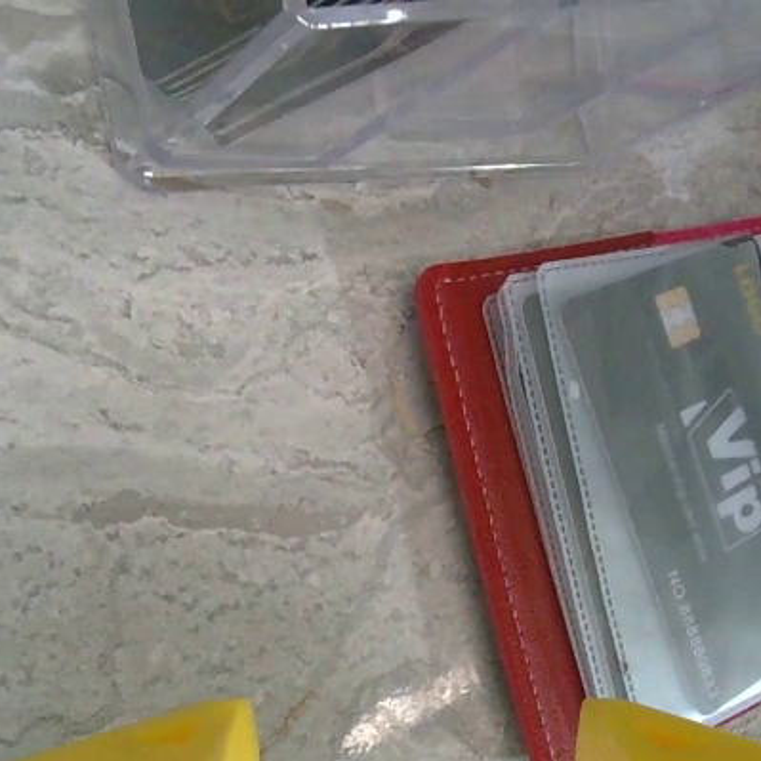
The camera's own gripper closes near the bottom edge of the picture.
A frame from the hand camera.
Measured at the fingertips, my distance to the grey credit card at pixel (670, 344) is 3.7 in.
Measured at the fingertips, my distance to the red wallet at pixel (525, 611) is 2.0 in.
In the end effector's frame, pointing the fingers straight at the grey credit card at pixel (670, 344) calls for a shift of 2.0 in right and 1.1 in up.
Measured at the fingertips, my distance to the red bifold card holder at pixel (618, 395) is 3.1 in.
